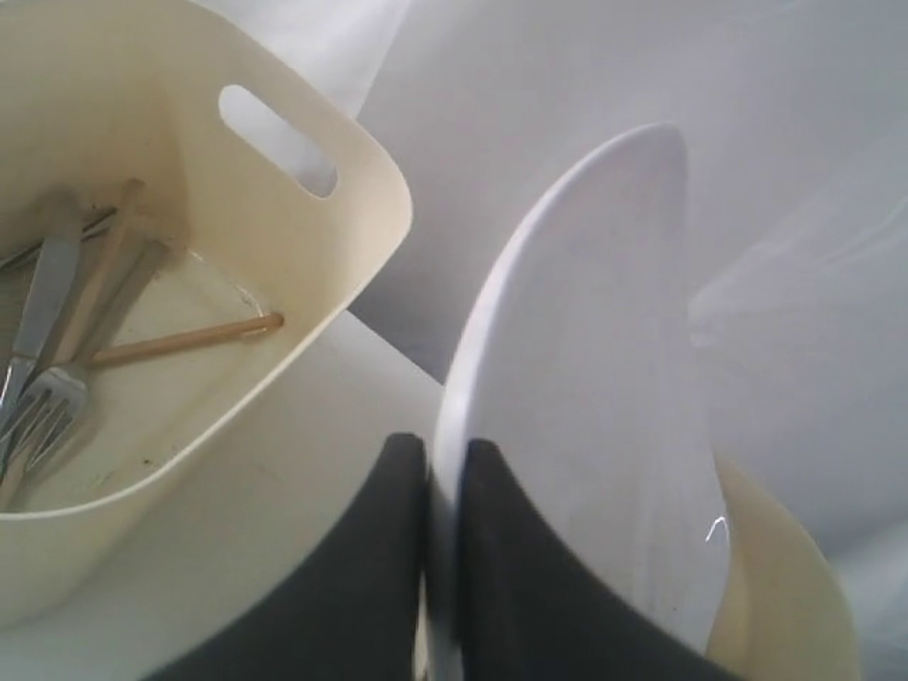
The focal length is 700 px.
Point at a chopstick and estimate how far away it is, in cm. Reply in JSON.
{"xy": [186, 336], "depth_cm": 40.5}
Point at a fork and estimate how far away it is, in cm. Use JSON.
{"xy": [50, 405], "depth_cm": 34.7}
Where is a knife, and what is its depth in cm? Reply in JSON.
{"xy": [41, 304], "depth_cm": 37.5}
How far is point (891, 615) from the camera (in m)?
0.462
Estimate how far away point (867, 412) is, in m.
0.410
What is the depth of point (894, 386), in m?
0.397
